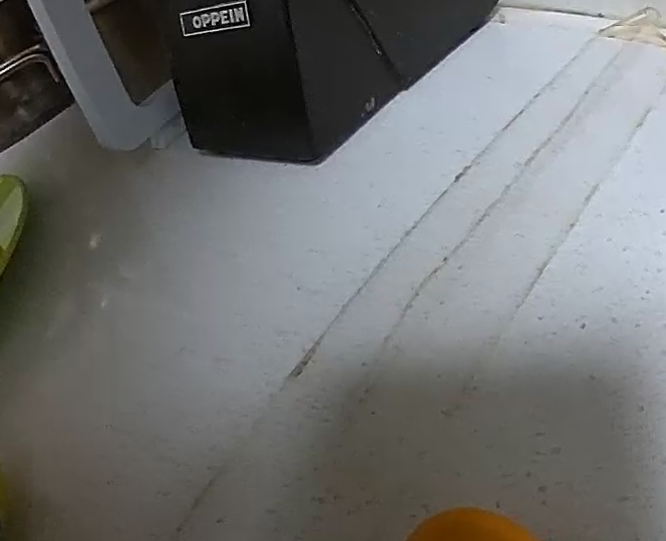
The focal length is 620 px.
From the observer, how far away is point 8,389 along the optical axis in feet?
0.743

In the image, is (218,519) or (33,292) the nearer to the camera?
(218,519)

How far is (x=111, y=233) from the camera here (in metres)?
0.277

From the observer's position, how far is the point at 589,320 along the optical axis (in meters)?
0.161

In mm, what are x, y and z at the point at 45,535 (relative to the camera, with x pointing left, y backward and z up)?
(96, -169, -75)

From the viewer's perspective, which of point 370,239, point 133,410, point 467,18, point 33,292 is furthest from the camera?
point 467,18

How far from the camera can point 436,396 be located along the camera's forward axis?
0.158 m

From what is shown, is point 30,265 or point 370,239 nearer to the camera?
point 370,239

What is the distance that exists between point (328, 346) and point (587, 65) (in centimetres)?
18.8

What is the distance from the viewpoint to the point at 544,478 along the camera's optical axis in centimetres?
13.2

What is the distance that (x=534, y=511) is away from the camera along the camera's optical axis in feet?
0.417

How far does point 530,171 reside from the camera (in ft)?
0.709

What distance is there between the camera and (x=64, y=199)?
328 millimetres

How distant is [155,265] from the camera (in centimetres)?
24.5

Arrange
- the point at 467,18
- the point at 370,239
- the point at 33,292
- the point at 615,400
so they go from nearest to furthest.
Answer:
the point at 615,400
the point at 370,239
the point at 33,292
the point at 467,18

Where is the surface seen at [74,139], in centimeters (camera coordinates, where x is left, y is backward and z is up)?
(18.1, -39.6, 9.6)

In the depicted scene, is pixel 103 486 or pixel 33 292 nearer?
pixel 103 486

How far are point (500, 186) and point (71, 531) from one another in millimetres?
182

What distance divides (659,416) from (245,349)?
124 mm

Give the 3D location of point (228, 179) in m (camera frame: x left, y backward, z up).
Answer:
(0.048, -0.275, 0.041)

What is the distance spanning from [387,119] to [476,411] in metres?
0.159

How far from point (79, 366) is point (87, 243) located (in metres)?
0.081

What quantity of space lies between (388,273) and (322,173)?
0.238 ft
